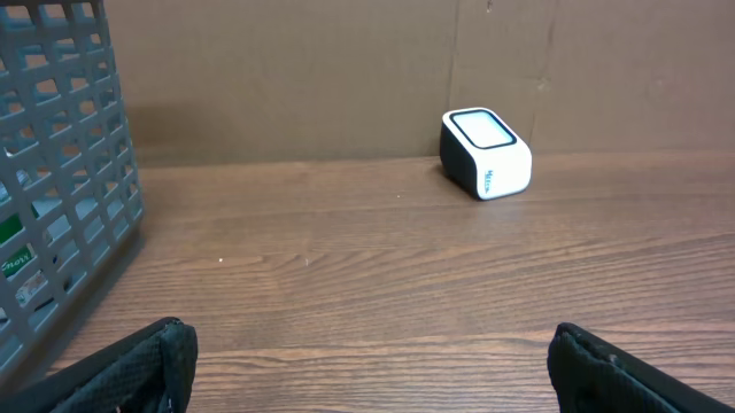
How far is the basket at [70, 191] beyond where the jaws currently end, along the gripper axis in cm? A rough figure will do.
19

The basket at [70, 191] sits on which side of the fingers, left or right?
left

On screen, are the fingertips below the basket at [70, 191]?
yes

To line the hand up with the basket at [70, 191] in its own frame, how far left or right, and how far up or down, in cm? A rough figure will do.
23 left, 4 down

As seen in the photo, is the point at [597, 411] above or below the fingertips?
below

